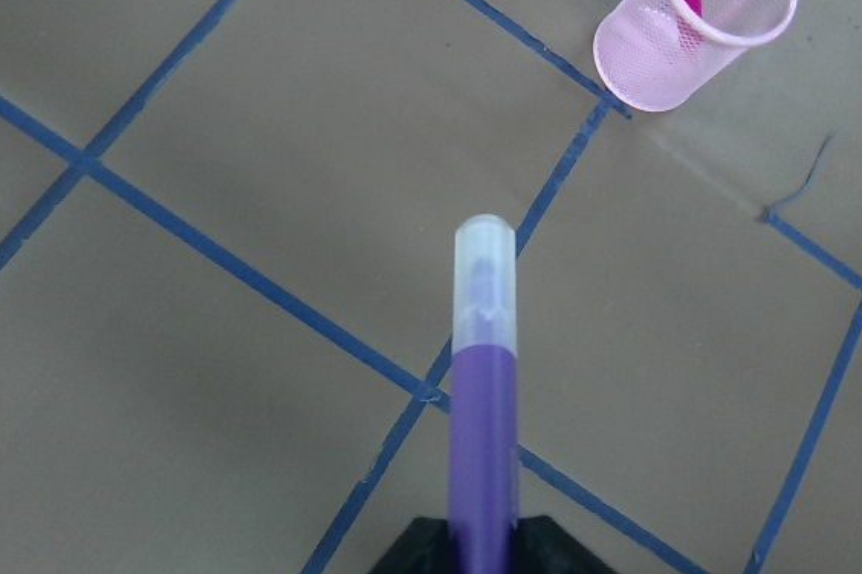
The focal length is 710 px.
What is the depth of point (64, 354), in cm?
38.6
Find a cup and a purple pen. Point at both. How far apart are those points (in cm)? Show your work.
Cup: at (696, 26), depth: about 40.2 cm
Purple pen: at (482, 432), depth: about 16.5 cm
Difference in the image plane: about 23.3 cm
Depth difference = 40.2 - 16.5 = 23.7 cm
Straight-line distance = sqrt(difference in the image plane^2 + depth difference^2) = sqrt(23.3^2 + 23.7^2) = 33.2 cm
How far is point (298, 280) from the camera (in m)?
0.42
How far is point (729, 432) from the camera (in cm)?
46.4
